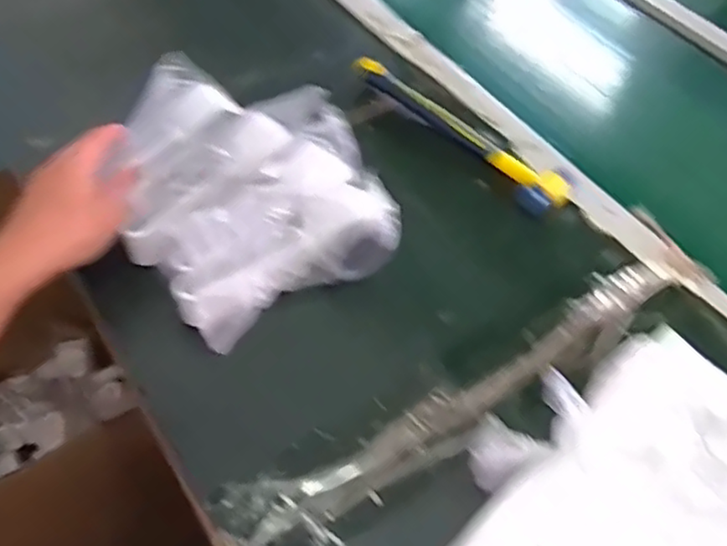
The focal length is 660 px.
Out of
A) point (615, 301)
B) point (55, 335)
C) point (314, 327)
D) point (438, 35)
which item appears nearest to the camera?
point (615, 301)

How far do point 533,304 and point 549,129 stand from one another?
166.8 cm

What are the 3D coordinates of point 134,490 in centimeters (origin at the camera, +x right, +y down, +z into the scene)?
(-23.7, 22.5, 68.7)

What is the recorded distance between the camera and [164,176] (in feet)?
1.73

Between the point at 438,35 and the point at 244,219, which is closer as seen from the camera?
the point at 244,219

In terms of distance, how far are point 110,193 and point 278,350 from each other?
0.20 metres

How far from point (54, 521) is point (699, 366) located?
594mm

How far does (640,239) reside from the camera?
595 millimetres

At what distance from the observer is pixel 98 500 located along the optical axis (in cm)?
66.7

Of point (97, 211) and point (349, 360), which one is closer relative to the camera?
point (97, 211)

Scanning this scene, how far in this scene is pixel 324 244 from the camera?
1.650 ft

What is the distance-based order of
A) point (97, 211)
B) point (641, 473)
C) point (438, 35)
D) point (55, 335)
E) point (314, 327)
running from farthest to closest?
point (438, 35), point (55, 335), point (314, 327), point (97, 211), point (641, 473)

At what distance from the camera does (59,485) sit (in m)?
0.61

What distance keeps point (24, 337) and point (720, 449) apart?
96.3 cm

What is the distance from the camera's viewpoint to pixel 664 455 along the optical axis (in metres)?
0.40

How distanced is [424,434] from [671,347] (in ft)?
0.57

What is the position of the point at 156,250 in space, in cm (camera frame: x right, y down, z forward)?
(-16.2, -1.7, 51.7)

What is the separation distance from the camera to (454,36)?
6.620 feet

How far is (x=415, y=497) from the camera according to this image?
0.43 m

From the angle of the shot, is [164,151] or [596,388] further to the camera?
[164,151]

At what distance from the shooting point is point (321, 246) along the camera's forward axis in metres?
0.50

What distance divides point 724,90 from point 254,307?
1.73m

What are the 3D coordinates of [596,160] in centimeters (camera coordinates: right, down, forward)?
(71.8, -34.7, 204.1)
